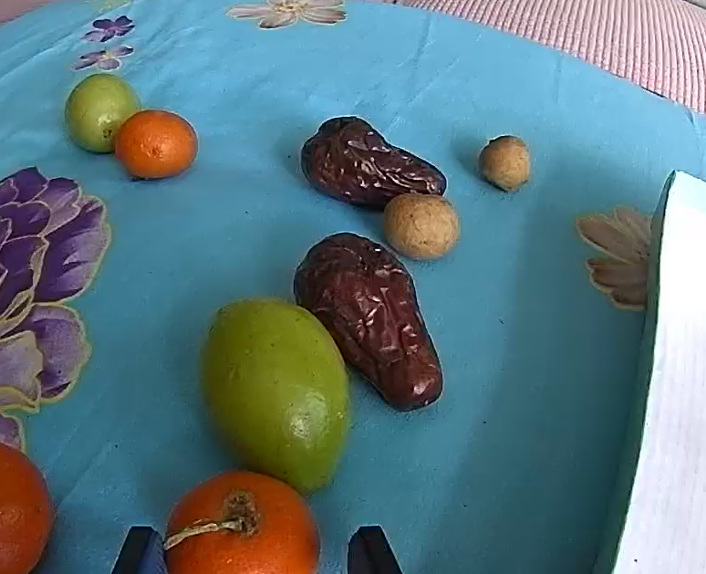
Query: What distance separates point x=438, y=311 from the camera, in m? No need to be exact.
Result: I'd estimate 0.18 m.
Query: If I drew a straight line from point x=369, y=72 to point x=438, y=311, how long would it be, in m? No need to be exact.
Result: They're about 0.18 m apart.
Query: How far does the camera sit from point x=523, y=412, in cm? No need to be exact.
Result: Maybe 16 cm.
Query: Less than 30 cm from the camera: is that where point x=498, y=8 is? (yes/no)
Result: no
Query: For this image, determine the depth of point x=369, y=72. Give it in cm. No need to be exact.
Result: 30 cm from the camera.
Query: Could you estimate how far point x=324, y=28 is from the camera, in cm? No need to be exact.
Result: Depth: 35 cm.
